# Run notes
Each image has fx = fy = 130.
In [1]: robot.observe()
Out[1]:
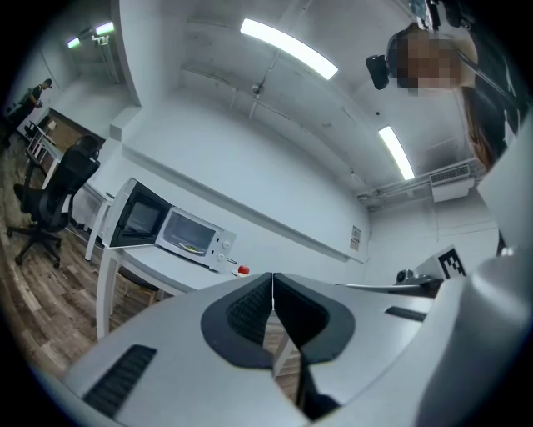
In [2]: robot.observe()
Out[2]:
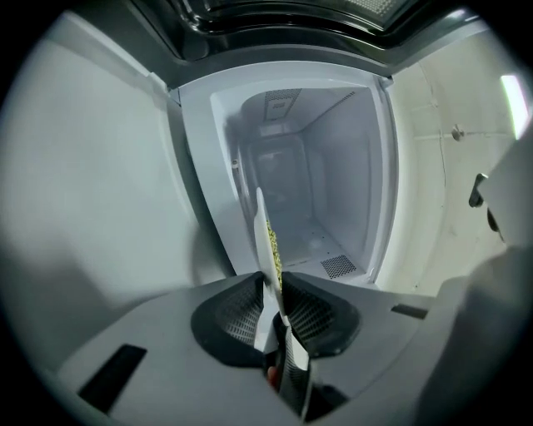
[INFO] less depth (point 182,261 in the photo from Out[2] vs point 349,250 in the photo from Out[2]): point 182,261 in the photo from Out[2]
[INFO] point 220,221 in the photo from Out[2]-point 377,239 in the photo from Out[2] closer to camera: point 220,221 in the photo from Out[2]
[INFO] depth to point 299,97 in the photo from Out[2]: 0.16 metres
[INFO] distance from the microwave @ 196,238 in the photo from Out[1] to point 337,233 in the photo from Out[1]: 2.59 metres
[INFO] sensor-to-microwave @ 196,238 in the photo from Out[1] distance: 0.87 metres
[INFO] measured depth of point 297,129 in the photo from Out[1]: 2.06 metres
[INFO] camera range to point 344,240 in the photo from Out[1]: 2.53 metres
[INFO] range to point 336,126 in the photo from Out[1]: 1.86 metres
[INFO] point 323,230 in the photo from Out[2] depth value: 0.33 metres
